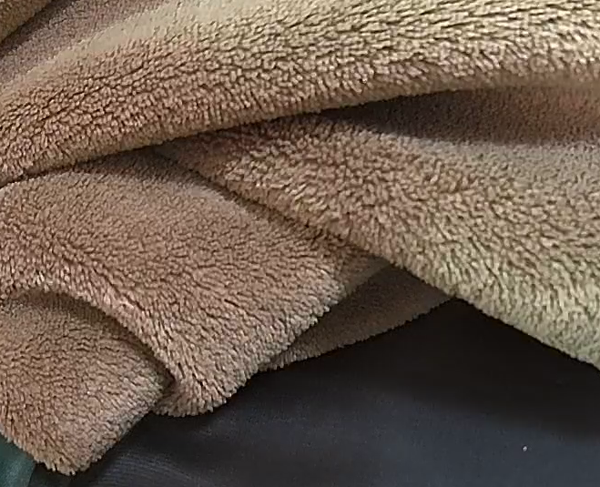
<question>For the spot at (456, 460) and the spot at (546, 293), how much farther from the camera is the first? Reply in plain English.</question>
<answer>The spot at (456, 460) is 25mm farther back.</answer>
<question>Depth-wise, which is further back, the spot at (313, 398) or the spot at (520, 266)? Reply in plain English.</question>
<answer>The spot at (313, 398) is further away.</answer>
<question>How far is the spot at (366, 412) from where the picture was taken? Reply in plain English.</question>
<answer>Maybe 119mm.</answer>
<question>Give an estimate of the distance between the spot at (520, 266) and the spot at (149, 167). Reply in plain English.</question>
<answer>Looks like 64mm.</answer>
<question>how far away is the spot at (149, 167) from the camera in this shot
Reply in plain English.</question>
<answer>That's 98mm.</answer>
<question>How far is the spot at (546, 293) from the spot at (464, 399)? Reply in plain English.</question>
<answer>Around 45mm.</answer>
